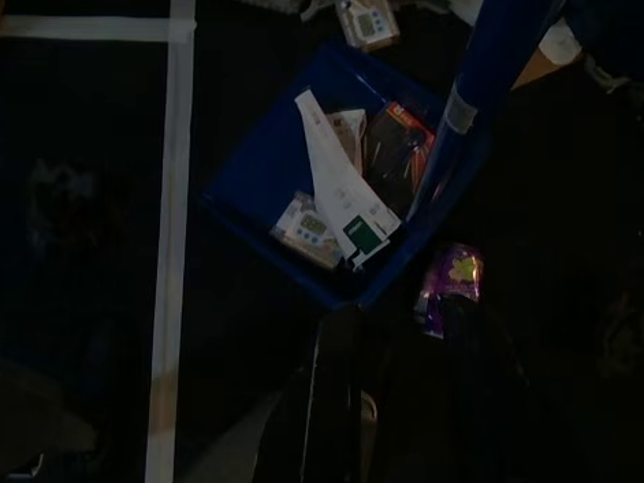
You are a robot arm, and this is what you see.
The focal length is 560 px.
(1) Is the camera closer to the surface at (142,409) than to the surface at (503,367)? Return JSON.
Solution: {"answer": false}
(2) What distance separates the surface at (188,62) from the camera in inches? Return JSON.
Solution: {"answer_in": 23.8}
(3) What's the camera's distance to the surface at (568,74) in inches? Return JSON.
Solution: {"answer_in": 21.8}
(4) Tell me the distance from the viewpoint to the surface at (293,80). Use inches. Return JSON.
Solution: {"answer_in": 23.1}
